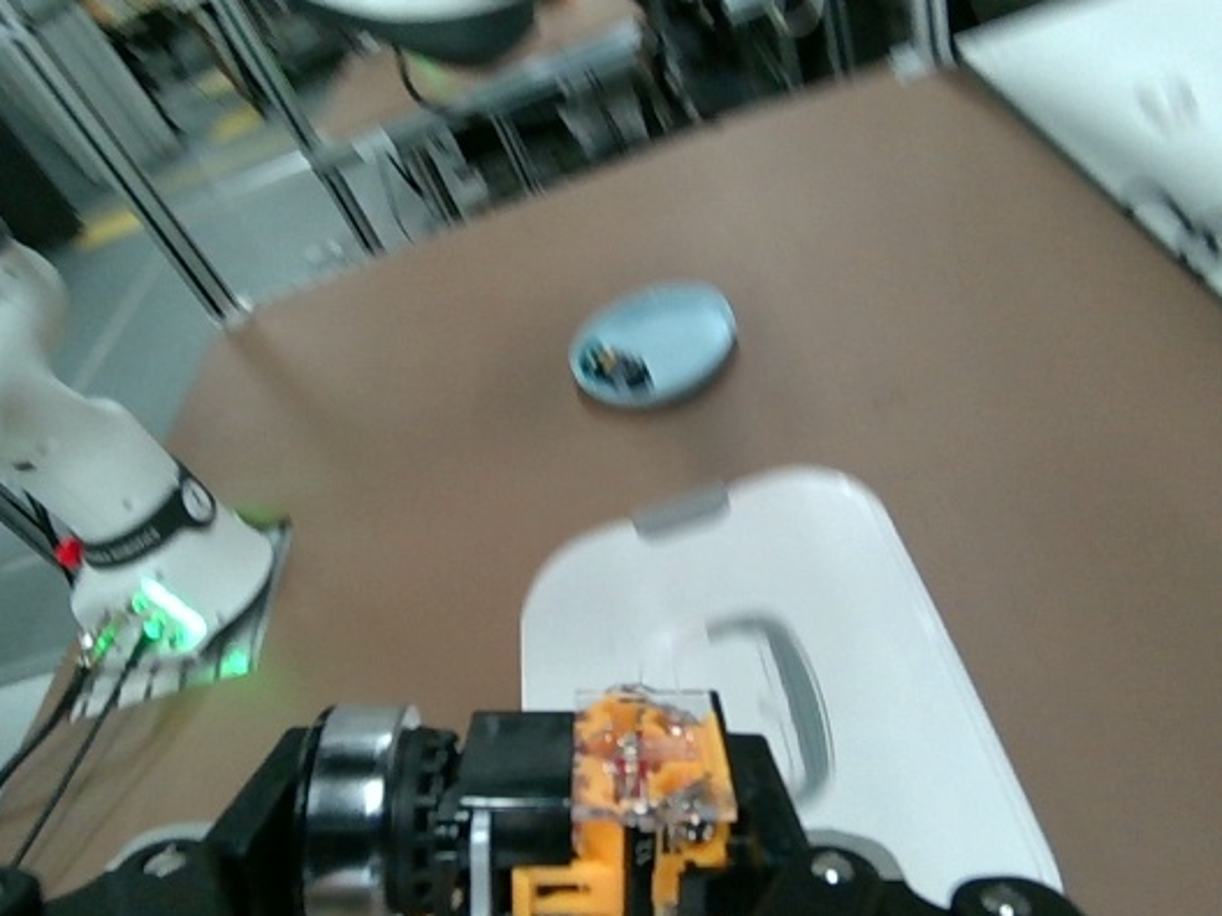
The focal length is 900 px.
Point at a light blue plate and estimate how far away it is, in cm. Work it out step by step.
Location: (650, 349)
Endpoints: (578, 380), (732, 314)
Apparent span = √((732 − 578)² + (380 − 314)²) = 168 px
Physical span ≈ 17.6 cm
Distance from the camera = focal length × physical span / apparent span = 900 × 17.6 / 168 = 94.3 cm
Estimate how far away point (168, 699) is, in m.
0.859
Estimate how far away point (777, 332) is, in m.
0.932
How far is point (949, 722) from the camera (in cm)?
47.1
